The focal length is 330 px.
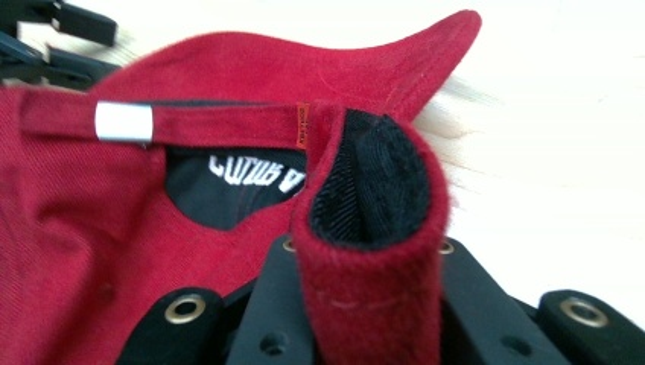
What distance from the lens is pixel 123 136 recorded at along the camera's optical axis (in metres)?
0.171

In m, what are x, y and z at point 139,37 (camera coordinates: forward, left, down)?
(0.290, 0.161, -0.128)

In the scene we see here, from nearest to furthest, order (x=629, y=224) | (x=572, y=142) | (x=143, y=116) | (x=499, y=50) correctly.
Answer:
(x=629, y=224)
(x=572, y=142)
(x=143, y=116)
(x=499, y=50)

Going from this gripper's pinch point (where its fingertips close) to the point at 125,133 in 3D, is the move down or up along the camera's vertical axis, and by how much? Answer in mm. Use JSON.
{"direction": "up", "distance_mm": 32}

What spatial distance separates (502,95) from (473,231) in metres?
0.086

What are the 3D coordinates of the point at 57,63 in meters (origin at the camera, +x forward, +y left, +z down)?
(0.217, 0.175, -0.079)

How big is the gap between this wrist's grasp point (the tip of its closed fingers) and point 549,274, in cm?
8.0

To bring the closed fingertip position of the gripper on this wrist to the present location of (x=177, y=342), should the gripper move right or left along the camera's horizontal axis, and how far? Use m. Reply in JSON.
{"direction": "left", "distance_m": 0.032}

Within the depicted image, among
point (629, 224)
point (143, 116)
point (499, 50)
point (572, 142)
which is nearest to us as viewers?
point (629, 224)

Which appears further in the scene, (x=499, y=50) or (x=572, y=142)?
(x=499, y=50)

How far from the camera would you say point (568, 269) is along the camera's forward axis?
4.74 inches

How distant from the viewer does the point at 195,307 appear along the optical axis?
0.208 ft

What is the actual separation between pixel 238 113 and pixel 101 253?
0.319ft

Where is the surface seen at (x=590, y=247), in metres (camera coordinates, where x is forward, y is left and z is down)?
(0.124, -0.102, 0.025)

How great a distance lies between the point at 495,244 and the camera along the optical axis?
130 mm

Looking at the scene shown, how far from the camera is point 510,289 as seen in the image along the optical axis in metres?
0.120

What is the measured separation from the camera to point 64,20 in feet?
0.834

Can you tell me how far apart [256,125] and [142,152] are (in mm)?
64

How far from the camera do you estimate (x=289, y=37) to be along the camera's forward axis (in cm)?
24.8

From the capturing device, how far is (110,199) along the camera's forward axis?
169 mm

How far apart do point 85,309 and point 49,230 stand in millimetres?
43

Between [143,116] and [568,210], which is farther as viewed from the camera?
[143,116]

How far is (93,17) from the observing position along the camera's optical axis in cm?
26.2

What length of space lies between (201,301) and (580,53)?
228mm

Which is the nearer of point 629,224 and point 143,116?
point 629,224

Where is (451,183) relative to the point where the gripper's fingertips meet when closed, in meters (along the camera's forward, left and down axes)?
(0.038, -0.050, -0.006)

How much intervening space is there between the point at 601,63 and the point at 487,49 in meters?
0.058
